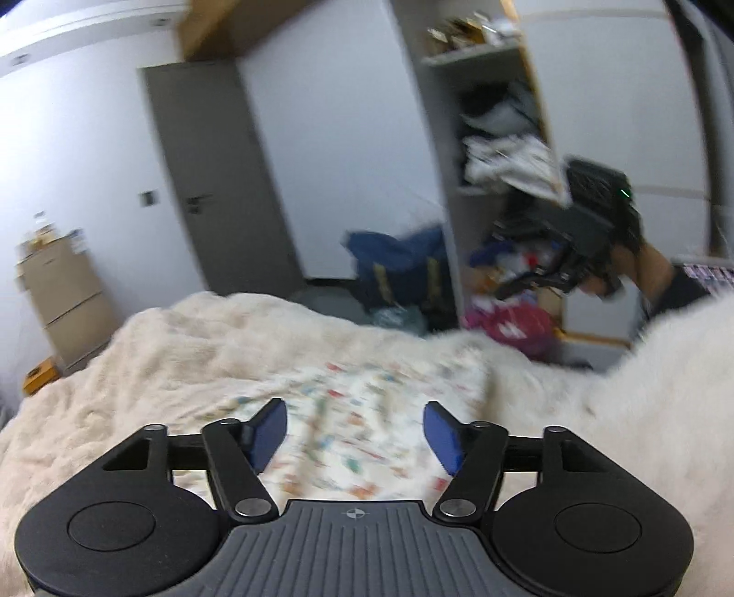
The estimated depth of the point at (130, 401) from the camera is 579 millimeters.
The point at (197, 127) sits 1844 millimeters from the camera.
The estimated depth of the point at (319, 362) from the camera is 600 millimeters.
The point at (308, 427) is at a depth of 303 millimeters.
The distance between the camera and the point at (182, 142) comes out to 1802 millimeters.
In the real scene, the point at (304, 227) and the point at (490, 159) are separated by 1599 millimeters, point to point.
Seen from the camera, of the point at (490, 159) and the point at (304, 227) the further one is the point at (304, 227).
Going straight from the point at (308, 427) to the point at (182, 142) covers 2255 millimeters.
